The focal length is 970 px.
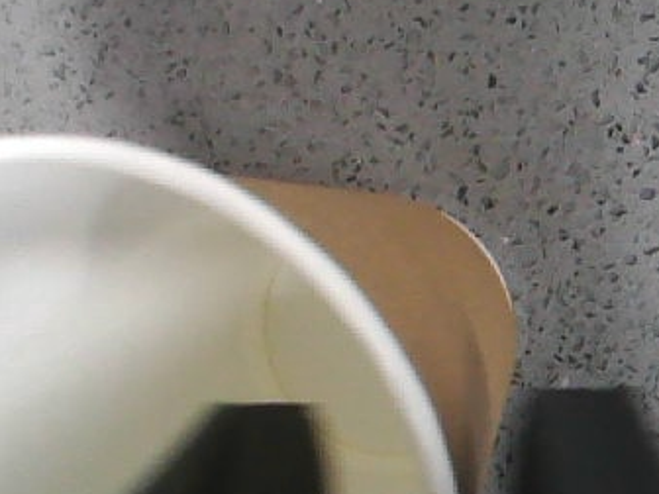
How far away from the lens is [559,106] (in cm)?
21.2

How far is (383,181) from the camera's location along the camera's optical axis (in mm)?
226

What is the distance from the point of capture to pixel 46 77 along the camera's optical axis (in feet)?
0.861

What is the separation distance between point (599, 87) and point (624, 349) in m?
0.059

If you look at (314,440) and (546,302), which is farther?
(546,302)

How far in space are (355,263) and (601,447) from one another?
0.135 feet

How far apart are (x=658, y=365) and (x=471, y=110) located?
2.77 inches

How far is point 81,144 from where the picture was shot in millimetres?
98

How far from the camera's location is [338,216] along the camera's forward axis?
0.506ft

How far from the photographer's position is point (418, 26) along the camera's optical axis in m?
0.222

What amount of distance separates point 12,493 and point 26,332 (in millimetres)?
24

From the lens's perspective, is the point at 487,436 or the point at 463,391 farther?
the point at 487,436

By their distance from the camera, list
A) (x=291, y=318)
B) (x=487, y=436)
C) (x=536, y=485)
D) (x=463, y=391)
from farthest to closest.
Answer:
(x=291, y=318)
(x=487, y=436)
(x=463, y=391)
(x=536, y=485)

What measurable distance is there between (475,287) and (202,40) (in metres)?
0.108

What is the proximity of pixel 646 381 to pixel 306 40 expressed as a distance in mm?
112

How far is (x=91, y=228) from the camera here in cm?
12.1

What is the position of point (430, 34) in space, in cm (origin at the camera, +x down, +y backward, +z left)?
(-4.9, -22.1, -2.3)

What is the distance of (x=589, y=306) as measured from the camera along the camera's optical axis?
213mm

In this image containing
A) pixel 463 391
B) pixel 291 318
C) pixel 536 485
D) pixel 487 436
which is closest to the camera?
pixel 536 485

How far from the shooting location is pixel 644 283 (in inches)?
8.21

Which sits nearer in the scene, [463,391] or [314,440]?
[314,440]

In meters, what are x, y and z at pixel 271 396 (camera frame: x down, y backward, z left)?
(0.029, -0.192, 0.011)

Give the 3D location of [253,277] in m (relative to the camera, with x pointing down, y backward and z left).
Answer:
(0.006, -0.180, 0.014)
